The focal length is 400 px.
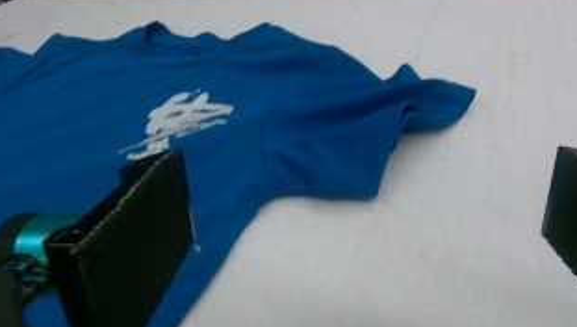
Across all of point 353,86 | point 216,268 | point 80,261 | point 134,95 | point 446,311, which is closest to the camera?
point 80,261

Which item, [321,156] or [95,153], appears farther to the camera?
[95,153]

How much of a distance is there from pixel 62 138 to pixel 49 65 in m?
0.144

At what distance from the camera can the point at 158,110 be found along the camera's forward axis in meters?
0.288

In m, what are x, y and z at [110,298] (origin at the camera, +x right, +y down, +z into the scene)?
(-0.030, 0.023, 0.070)

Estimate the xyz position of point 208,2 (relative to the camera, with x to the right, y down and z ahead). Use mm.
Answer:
(-86, -176, 453)

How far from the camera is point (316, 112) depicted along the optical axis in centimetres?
22.5

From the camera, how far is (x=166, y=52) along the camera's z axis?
356 mm

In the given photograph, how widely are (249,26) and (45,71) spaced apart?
0.189 metres

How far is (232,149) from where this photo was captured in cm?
22.1

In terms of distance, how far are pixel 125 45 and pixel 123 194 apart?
1.153 feet

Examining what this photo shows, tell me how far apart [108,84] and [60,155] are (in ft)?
0.298

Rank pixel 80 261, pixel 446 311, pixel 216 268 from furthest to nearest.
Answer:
pixel 216 268, pixel 446 311, pixel 80 261

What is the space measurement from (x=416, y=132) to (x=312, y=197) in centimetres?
7.0

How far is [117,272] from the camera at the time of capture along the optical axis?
0.072 m

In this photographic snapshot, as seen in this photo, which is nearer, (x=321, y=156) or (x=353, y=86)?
(x=321, y=156)

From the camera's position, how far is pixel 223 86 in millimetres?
293

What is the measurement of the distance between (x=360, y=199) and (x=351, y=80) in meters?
0.099

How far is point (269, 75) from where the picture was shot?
0.290 meters

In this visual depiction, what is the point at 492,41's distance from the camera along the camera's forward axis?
27.0cm

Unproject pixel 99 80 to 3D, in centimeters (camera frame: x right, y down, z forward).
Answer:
(-15.7, -6.9, 35.1)

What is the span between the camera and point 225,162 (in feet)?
0.711

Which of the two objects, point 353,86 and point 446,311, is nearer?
point 446,311
